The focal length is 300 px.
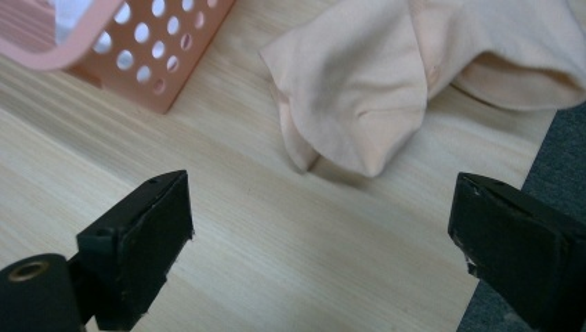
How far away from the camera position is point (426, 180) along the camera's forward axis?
0.554ft

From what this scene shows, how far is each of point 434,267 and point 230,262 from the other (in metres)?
0.11

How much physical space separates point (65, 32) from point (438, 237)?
0.837ft

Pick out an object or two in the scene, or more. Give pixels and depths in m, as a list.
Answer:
- peach cloth [386, 76]: 0.178 m

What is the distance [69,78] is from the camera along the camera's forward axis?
0.675 feet

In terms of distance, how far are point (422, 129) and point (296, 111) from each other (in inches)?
2.98

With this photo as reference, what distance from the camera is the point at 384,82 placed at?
178 mm

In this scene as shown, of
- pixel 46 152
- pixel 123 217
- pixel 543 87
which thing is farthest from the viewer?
pixel 46 152

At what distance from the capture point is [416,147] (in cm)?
17.2

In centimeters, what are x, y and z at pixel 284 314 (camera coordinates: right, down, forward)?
(-0.5, 8.3, 16.7)

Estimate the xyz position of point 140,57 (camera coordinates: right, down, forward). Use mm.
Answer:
(-75, -53, 146)

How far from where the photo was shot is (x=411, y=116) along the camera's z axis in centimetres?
17.4

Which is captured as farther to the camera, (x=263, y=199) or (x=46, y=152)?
(x=46, y=152)

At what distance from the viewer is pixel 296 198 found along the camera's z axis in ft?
0.58

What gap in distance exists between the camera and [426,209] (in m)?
0.17

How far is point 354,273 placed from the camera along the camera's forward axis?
16.6 centimetres

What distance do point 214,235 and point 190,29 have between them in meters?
0.12

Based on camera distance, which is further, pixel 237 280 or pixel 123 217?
pixel 237 280
